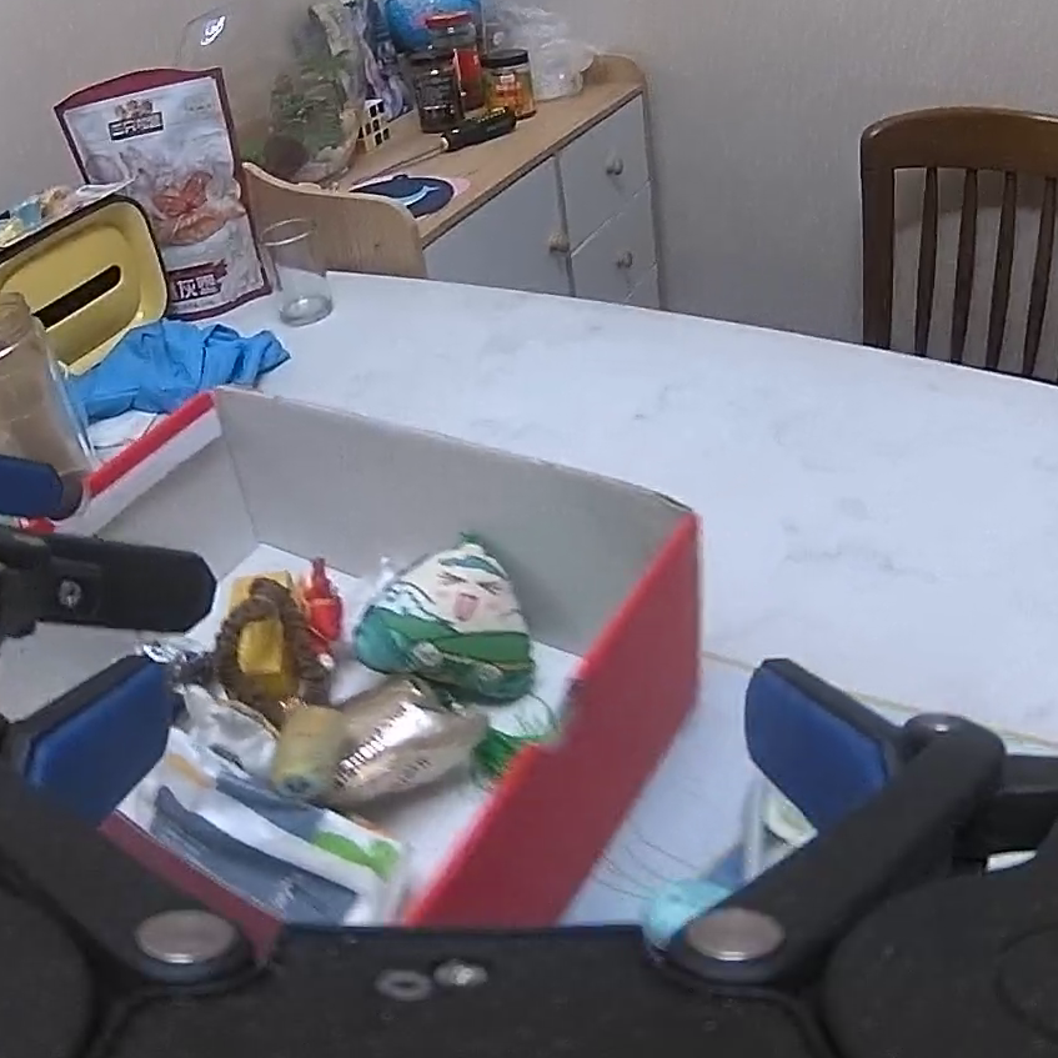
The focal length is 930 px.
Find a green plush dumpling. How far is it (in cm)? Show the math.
Pixel: (445, 622)
Endpoints: (375, 669), (520, 607)
Size in the image = sqrt((520 - 375)**2 + (669 - 607)**2) = 158 px
Actual size ~ 6.9 cm
Depth = focal length * actual size / size in the image = 930 * 6.9 / 158 = 40.6 cm
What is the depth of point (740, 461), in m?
0.538
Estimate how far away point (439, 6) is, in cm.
116.4
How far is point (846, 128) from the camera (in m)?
1.111
